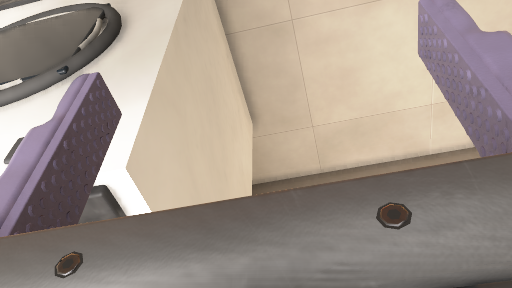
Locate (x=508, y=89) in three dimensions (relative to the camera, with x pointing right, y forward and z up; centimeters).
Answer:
(5.5, 9.2, 1.2)

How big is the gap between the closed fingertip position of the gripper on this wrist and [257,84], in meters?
1.219

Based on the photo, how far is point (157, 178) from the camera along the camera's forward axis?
1.819 feet

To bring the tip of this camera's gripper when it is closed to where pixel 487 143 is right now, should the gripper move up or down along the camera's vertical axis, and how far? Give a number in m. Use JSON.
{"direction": "down", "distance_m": 0.029}

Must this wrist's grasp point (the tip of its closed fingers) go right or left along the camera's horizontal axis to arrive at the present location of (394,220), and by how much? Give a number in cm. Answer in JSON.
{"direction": "right", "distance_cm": 1.9}

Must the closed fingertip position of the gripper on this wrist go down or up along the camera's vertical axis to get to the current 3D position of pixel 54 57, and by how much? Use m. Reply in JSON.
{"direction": "up", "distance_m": 0.119}

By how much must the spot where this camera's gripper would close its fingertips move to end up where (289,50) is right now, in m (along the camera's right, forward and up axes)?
(0.102, 1.131, 0.255)

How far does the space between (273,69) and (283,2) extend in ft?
0.706

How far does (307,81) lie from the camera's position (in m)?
1.351

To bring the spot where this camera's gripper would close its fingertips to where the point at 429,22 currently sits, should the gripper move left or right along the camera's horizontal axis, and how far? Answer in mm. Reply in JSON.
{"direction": "right", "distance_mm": 52}

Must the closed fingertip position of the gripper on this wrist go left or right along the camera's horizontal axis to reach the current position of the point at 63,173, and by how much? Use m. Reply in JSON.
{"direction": "left", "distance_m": 0.054}

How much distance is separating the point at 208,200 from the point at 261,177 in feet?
2.848

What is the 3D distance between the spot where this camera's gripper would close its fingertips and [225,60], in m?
1.051

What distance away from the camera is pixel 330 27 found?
4.046 ft

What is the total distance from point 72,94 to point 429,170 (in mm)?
118

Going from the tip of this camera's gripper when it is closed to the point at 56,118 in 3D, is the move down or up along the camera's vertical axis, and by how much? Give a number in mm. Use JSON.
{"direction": "down", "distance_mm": 21}

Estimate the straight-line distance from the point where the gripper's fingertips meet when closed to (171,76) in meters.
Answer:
0.560

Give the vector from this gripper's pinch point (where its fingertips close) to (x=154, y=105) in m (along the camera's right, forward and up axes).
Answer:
(-0.142, 0.441, 0.025)

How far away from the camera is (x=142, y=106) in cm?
56.4

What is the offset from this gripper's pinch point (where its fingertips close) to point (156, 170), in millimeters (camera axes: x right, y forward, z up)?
(-131, 406, -64)
